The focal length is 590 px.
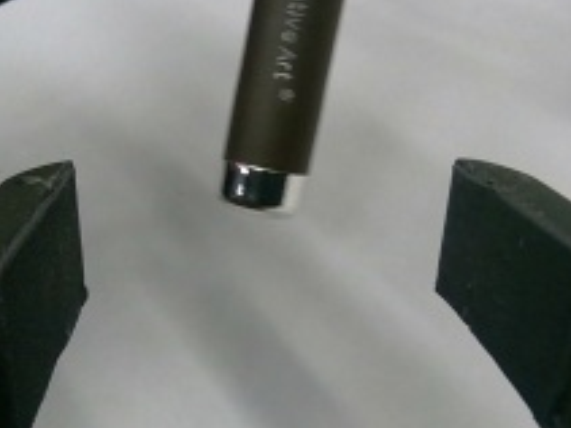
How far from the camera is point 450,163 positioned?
21.6 centimetres

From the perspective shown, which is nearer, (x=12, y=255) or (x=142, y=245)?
(x=12, y=255)

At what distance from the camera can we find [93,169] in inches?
9.44

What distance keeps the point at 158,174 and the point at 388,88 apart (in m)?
0.101

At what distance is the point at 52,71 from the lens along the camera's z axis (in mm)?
293

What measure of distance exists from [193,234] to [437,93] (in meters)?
0.113

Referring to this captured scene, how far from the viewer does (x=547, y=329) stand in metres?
0.083

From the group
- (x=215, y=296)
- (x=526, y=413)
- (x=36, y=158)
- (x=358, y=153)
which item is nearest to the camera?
(x=526, y=413)

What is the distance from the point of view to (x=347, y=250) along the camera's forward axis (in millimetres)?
196

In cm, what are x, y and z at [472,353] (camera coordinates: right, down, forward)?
(5.1, 3.9, 16.9)

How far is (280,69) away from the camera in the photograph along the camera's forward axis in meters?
0.116

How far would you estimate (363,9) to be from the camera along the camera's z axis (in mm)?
290

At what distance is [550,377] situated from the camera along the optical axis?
0.272 ft

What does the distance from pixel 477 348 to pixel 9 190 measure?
132mm

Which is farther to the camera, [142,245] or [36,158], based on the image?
[36,158]

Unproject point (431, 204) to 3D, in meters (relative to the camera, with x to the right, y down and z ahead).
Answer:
(0.048, -0.003, 0.205)

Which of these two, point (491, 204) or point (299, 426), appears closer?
point (491, 204)

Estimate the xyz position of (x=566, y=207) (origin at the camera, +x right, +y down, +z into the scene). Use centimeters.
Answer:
(4.1, -0.1, 9.1)

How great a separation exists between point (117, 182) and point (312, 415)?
12.3 centimetres

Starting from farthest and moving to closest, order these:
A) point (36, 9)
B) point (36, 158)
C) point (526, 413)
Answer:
1. point (36, 9)
2. point (36, 158)
3. point (526, 413)

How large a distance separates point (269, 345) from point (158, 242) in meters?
0.059

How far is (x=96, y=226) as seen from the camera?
21.8 centimetres

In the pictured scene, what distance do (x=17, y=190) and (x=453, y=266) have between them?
0.076 m
